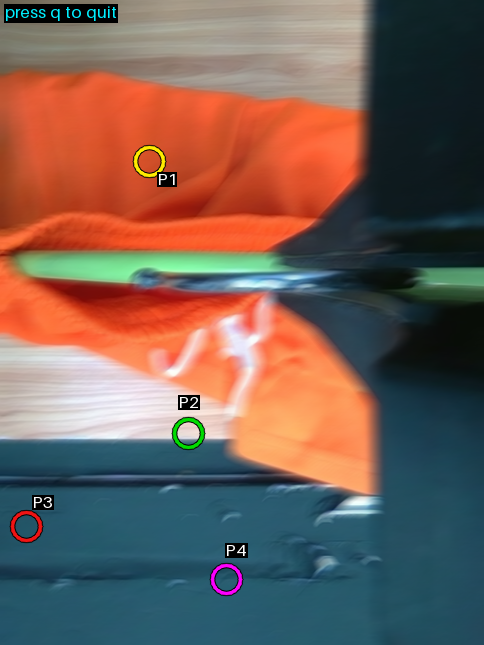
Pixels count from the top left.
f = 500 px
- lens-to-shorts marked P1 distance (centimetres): 33.8
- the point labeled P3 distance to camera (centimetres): 35.5
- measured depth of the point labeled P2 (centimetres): 35.5
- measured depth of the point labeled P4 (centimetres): 35.2
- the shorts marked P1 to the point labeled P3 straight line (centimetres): 26.6
